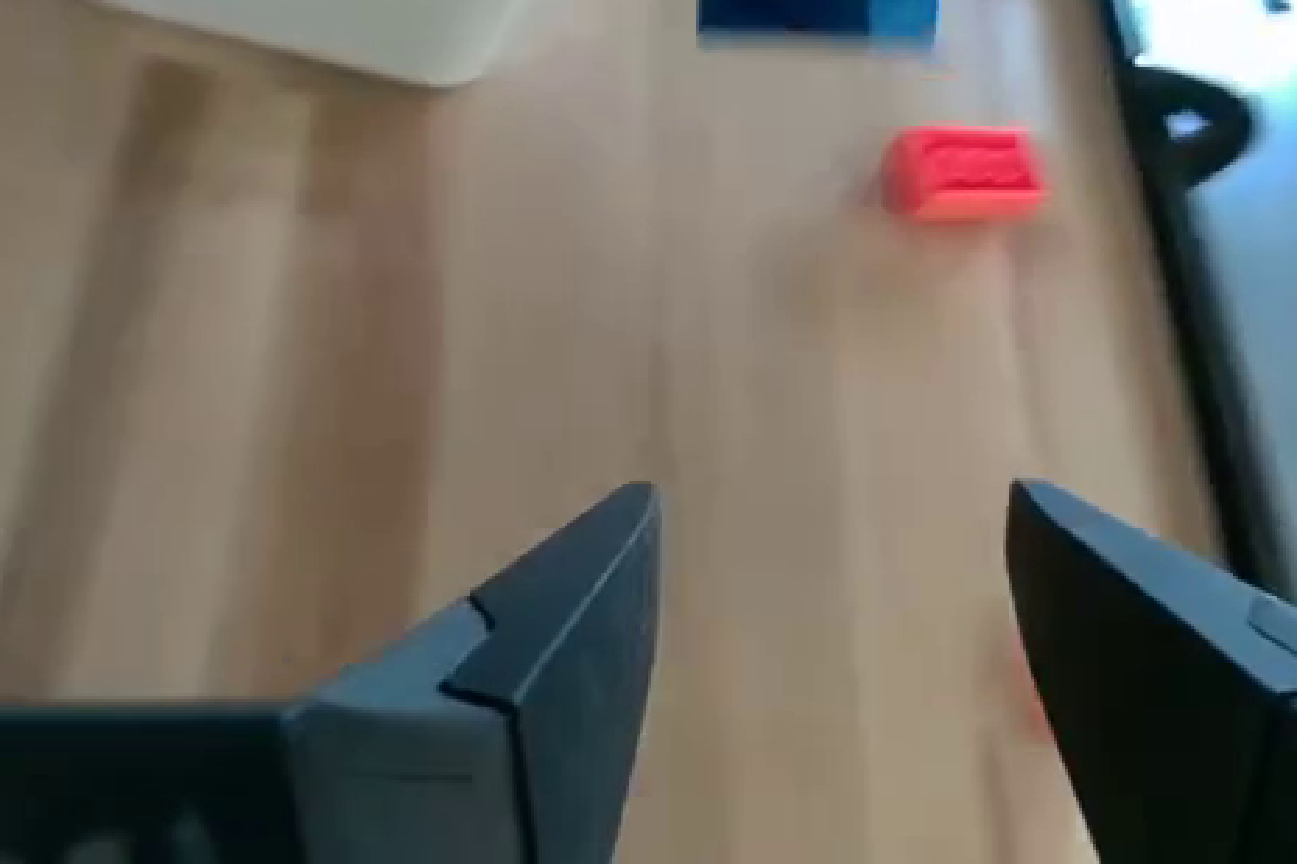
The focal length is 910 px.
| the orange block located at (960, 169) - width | 3.7cm |
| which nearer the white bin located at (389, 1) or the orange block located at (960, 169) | the white bin |
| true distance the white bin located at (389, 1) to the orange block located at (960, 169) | 21.6cm |
